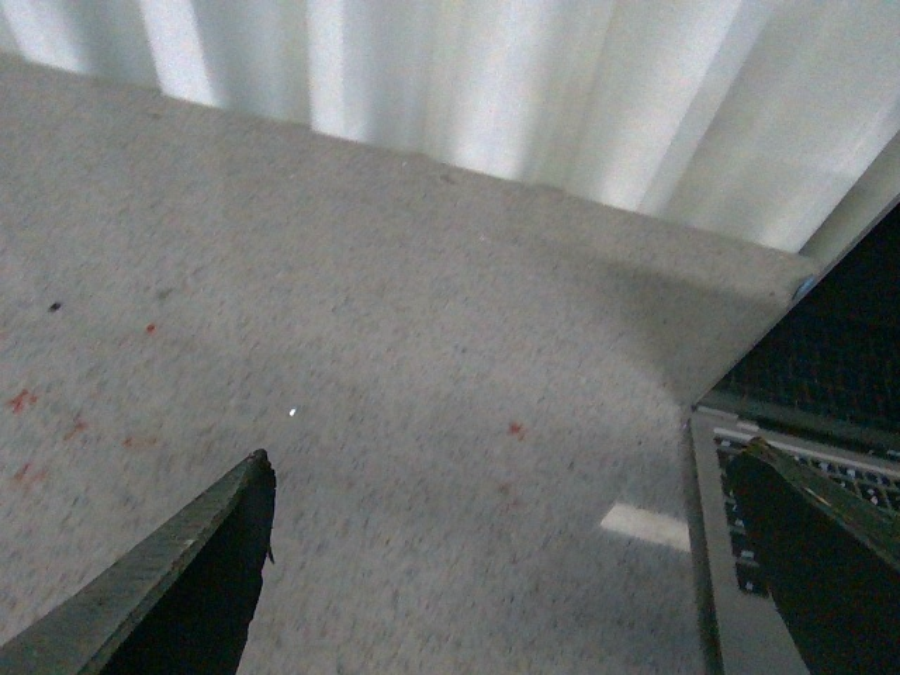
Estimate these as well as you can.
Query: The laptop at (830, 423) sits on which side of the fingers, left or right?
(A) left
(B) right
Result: B
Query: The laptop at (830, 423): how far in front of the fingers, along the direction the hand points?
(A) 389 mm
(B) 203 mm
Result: B
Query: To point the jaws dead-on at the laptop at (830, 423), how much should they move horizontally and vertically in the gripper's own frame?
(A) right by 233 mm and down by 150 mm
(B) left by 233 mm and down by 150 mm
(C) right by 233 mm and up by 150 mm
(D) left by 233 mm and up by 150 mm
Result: A
